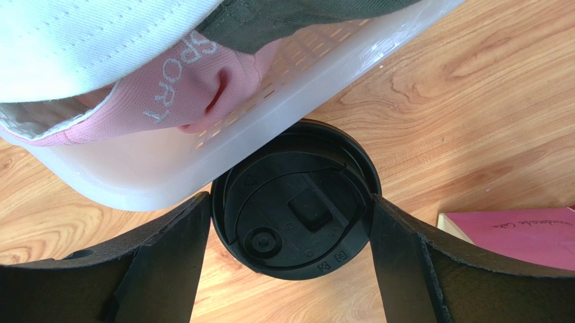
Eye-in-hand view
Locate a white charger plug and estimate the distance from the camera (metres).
White charger plug not visible
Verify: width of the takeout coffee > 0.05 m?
Yes
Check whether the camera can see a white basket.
Yes
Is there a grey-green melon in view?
No
